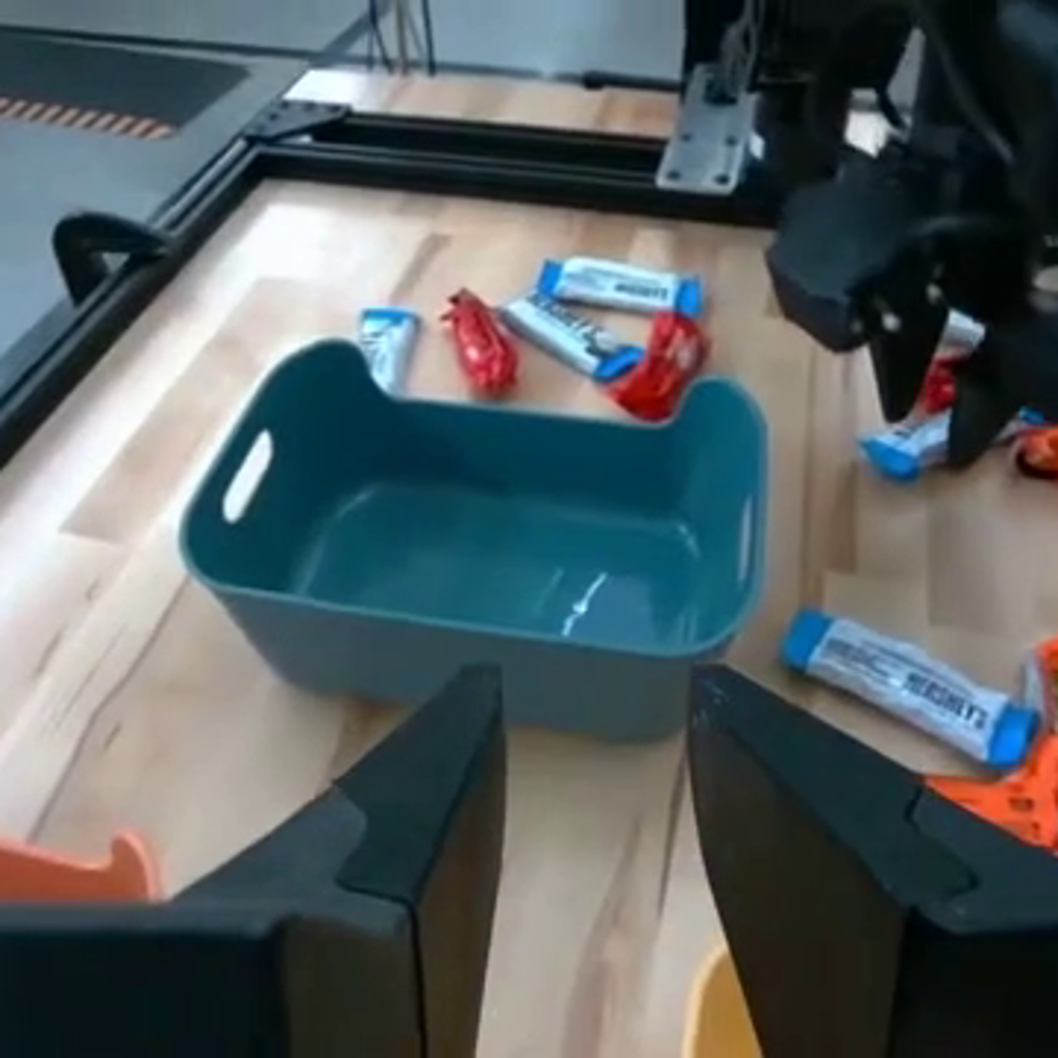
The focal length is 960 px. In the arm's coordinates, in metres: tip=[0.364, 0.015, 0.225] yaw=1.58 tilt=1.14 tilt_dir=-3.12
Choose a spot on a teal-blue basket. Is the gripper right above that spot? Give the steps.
Teal-blue basket: at (489, 559)
Spot straight below the gripper: below the picture
Offset right in the picture ≈ -0.025 m
Offset up in the picture ≈ 0.228 m
Picture right, in the arm's axes = (cos(yaw), sin(yaw)) = (cos(1.58), sin(1.58)) = (-0.009, 1.000)
Picture up, in the arm's axes = (-sin(yaw), cos(yaw)) = (-1.000, -0.009)
Move = offset right * picture right + offset up * picture up = -0.025 * (-0.009, 1.000) + 0.228 * (-1.000, -0.009) = (-0.228, -0.027) m
New position = tip + move = (0.364, 0.015) + (-0.228, -0.027) = (0.136, -0.012) m
Length of the move = sqrt((-0.228)^2 + (-0.027)^2) = 0.230 m
Lined up (within 0.02 m)? 0.230 >= 0.02, so no
